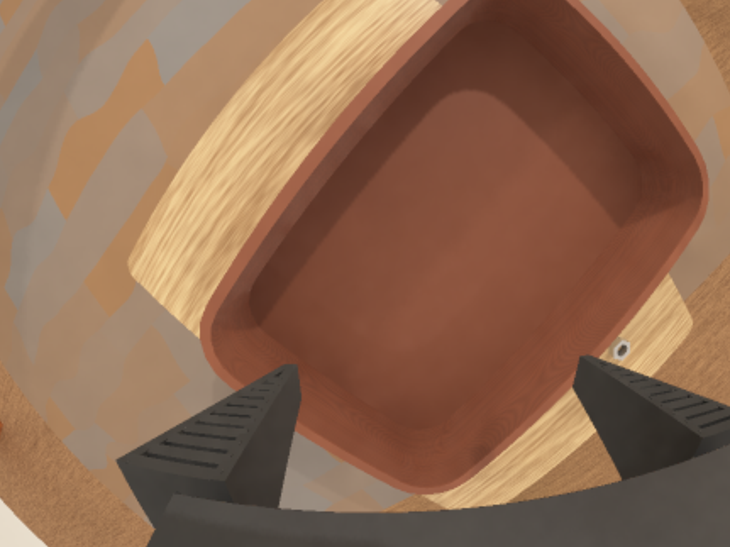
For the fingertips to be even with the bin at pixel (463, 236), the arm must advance 12 centimeters.
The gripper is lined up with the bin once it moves 3 centimeters right and 3 centimeters up.
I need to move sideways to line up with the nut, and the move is 17 centimeters right.
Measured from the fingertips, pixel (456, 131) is 15 centimeters away.
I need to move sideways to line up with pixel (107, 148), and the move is 23 centimeters left.
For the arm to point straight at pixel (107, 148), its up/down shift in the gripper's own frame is 11 centimeters up.
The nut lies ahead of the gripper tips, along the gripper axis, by 12 centimeters.
